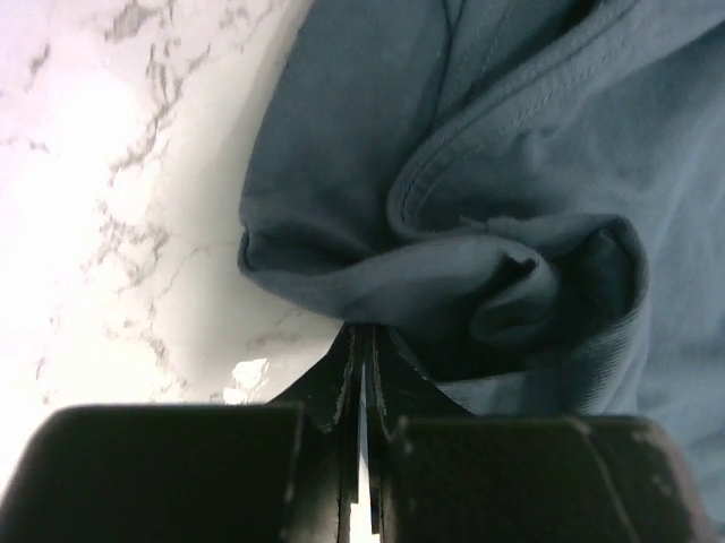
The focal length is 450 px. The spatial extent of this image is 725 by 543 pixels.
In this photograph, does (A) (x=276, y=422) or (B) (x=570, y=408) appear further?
(B) (x=570, y=408)

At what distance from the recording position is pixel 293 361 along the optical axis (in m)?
0.15

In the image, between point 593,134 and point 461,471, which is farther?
point 593,134

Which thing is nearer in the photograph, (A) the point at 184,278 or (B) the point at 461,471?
(B) the point at 461,471

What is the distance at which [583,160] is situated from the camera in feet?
0.44

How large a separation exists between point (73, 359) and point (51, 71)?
75 millimetres

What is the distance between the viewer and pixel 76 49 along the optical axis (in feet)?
0.33

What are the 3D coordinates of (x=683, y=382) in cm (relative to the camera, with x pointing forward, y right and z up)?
(17.8, 12.8, -4.4)

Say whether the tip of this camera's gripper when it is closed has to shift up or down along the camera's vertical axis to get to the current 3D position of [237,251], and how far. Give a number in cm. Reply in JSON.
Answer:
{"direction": "up", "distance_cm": 2.5}

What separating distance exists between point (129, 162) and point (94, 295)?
1.49 inches

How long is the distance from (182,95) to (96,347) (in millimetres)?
74

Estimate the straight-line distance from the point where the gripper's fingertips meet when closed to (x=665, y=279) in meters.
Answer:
0.12

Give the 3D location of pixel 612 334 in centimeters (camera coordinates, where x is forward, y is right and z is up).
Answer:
(12.4, 6.8, -1.7)

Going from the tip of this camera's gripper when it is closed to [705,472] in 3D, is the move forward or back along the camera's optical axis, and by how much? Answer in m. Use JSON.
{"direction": "forward", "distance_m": 0.060}

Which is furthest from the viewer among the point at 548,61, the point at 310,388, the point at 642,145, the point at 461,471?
the point at 642,145

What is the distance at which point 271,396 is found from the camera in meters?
0.15

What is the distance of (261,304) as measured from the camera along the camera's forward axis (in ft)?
0.45

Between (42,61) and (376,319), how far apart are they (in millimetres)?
102

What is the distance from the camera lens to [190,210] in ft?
0.40

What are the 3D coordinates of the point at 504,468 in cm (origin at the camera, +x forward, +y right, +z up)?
(3.1, 1.0, -1.4)

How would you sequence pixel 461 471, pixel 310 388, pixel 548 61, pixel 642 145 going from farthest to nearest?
pixel 642 145 → pixel 548 61 → pixel 310 388 → pixel 461 471

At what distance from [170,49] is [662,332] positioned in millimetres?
192

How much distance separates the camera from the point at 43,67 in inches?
3.93

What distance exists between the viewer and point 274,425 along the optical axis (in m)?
0.03

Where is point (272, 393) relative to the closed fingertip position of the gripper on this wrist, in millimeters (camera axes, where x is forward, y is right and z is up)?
(0, -31, -22)

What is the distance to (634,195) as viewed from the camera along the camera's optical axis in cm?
14.1

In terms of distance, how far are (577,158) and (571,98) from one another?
0.02 meters
